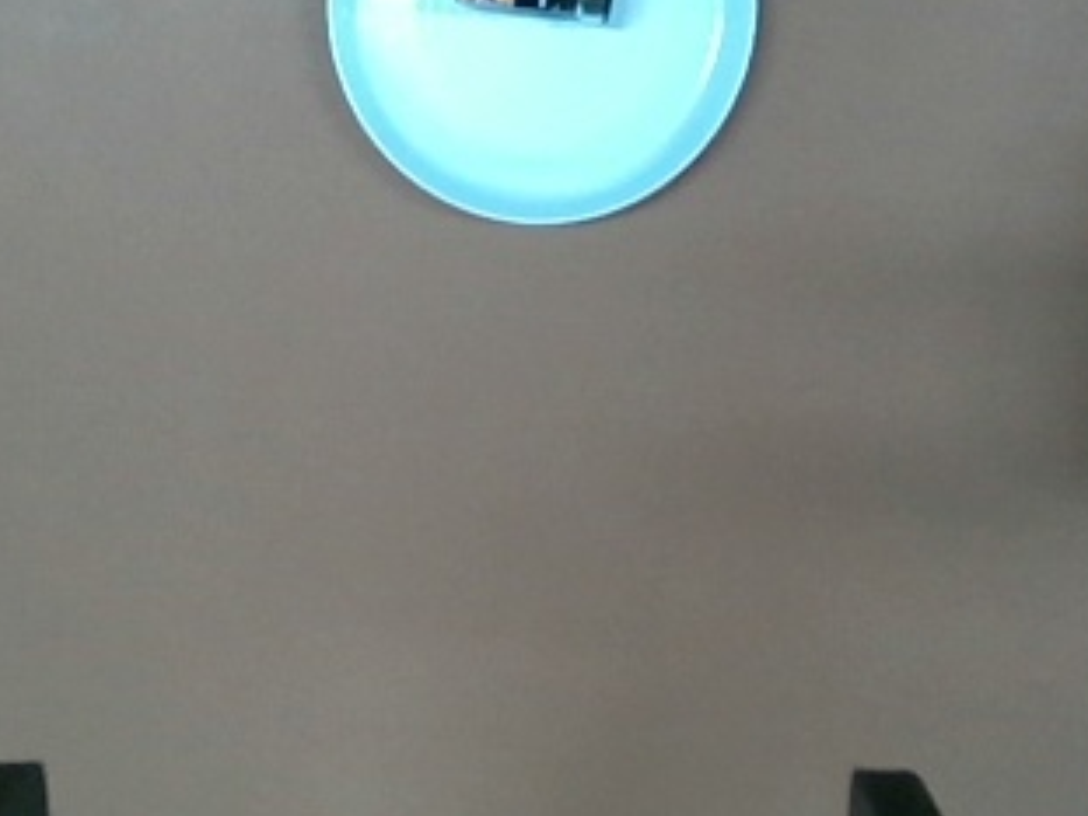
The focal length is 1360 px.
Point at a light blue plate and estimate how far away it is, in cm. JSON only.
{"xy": [519, 120], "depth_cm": 60.3}
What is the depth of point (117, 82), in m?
0.614
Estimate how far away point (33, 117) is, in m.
0.618
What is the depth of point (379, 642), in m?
0.660
